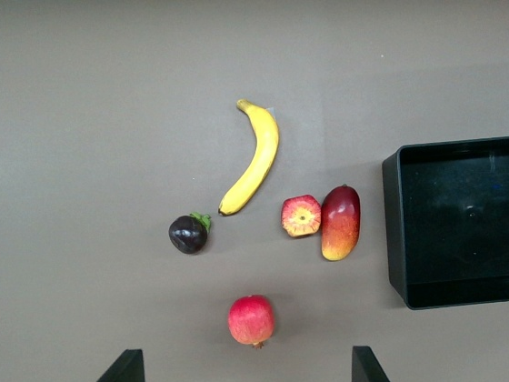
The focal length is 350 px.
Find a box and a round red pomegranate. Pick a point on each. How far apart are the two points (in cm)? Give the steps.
Box: pixel (473, 205), depth ≈ 60.3 cm
Round red pomegranate: pixel (250, 317), depth ≈ 56.0 cm
Gap across the image ≈ 42.2 cm
Depth gap = 60.3 - 56.0 = 4.3 cm
Distance = √(gap across the image² + depth gap²) = √(42.2² + 4.3²) = 42.4 cm
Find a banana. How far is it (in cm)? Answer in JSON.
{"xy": [264, 126], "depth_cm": 56.0}
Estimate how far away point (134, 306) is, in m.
0.617
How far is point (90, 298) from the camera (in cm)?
61.5
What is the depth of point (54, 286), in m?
0.613
